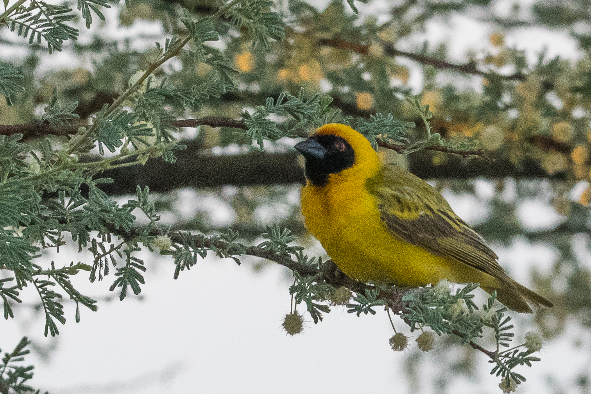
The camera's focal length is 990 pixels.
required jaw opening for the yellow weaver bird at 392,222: 4.9 centimeters
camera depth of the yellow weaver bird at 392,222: 40.2 centimeters
